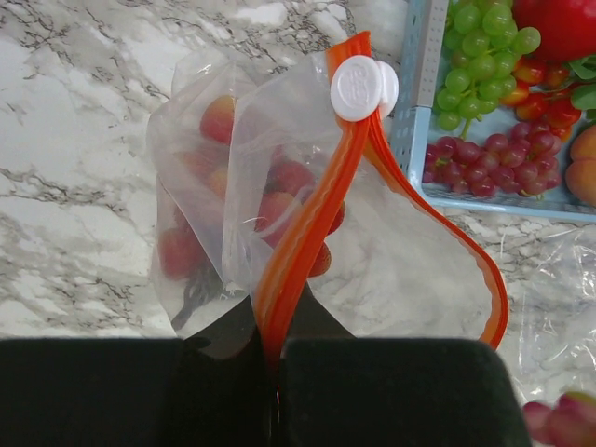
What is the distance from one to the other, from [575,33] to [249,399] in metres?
0.344

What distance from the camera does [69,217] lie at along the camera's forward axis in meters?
0.301

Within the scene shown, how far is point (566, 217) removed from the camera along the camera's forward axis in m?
0.307

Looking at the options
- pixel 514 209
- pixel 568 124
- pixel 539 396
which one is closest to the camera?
pixel 514 209

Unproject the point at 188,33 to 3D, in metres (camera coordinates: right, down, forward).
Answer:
(-0.090, -0.156, 0.290)

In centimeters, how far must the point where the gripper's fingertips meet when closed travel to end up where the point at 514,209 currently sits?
20.5

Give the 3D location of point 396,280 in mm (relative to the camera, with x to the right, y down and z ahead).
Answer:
(92, 51, 355)

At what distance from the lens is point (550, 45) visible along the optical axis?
0.279 metres

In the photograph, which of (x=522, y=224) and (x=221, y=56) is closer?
(x=221, y=56)

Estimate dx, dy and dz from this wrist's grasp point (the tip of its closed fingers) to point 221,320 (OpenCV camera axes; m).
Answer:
(-0.013, 0.004, -0.060)

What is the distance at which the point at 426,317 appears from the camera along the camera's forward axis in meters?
0.366

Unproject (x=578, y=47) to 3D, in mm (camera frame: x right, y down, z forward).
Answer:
(211, -138, 276)

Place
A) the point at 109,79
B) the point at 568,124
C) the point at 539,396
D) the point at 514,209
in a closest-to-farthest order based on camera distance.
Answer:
the point at 514,209
the point at 109,79
the point at 568,124
the point at 539,396

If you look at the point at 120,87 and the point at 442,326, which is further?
the point at 442,326

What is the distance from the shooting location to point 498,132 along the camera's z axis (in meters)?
0.337

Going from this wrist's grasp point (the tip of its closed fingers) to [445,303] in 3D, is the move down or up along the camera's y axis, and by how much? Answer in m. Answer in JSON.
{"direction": "down", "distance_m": 0.057}

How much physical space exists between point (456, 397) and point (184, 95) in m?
0.307

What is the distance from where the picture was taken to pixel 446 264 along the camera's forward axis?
14.28 inches

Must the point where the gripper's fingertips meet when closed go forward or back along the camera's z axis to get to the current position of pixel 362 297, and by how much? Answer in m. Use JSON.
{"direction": "forward", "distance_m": 0.203}

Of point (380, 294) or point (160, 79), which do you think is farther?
point (380, 294)

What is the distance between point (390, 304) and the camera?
1.175ft

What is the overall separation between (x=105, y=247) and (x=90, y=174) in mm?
62

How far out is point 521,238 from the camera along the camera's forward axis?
366 millimetres

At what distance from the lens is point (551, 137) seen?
30.9 centimetres

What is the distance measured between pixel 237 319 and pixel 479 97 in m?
0.292

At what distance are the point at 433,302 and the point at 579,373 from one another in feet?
0.680

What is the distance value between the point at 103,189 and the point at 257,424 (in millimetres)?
291
